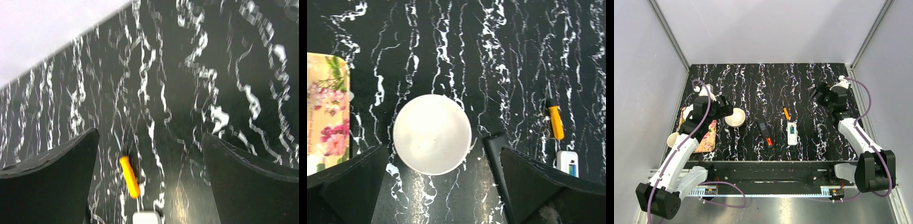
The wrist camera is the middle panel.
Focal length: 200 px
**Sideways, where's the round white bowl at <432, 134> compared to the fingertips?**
Left: 2 centimeters.

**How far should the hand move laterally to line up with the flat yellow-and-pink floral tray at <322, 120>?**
Left: 18 centimeters.

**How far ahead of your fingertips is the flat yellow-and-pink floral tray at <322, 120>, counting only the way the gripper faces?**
10 centimeters.

